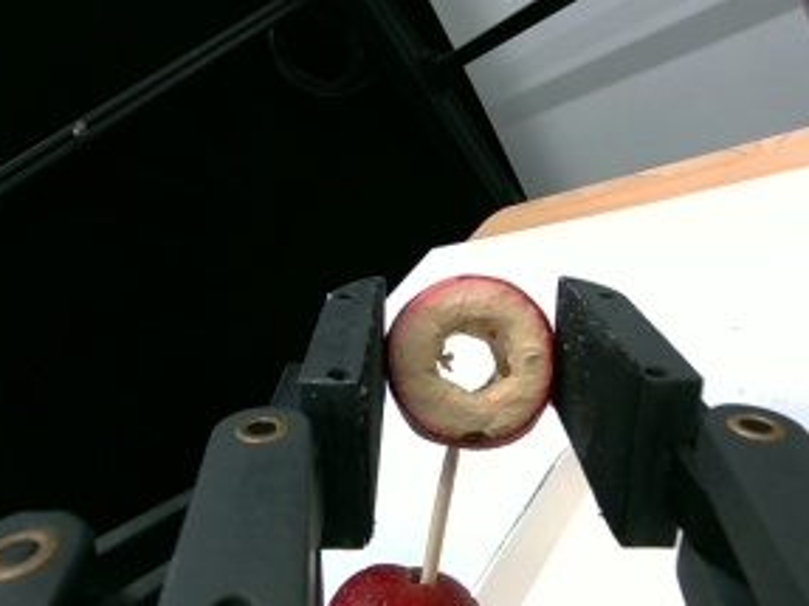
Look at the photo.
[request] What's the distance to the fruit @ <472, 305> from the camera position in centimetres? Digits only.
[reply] 8.3
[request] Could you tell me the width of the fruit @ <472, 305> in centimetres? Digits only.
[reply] 2.2
